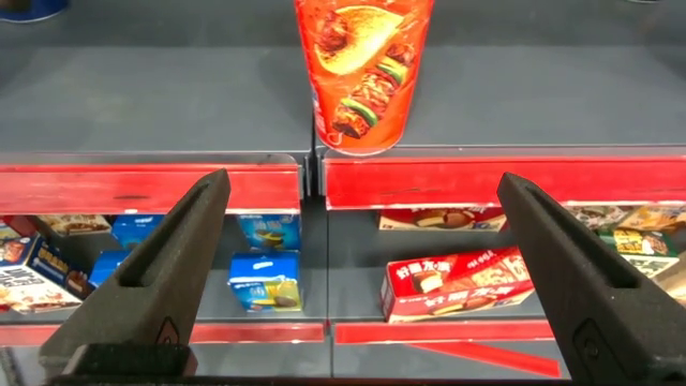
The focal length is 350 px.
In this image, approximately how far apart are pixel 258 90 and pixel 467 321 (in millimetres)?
487

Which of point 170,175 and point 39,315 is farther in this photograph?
point 39,315

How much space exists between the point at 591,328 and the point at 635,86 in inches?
12.17

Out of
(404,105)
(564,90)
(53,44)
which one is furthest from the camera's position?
(53,44)

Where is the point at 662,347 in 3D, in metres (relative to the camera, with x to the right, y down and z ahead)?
(0.059, 0.029, 0.064)

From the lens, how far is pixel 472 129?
263 millimetres

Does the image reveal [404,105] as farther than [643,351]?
Yes

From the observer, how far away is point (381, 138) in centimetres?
23.9

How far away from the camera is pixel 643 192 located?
26.1 cm

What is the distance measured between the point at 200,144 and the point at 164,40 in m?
0.159

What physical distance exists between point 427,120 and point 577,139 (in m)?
0.109

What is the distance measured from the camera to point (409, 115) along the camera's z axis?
272 millimetres

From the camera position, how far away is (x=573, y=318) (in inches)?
3.30

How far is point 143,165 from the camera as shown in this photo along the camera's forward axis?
25.3 cm

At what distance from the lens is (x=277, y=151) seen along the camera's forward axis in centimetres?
25.5

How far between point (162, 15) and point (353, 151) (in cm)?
28.5

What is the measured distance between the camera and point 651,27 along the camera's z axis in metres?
0.343

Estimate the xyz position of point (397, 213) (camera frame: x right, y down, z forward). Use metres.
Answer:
(0.098, 0.039, 0.620)

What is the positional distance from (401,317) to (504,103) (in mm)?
379

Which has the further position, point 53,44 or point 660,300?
point 53,44

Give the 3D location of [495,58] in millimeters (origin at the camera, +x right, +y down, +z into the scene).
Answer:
(140, -121, 315)

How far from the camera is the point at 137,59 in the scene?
0.323m

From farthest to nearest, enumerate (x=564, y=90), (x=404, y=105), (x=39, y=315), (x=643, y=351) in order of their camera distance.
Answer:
1. (x=39, y=315)
2. (x=564, y=90)
3. (x=404, y=105)
4. (x=643, y=351)
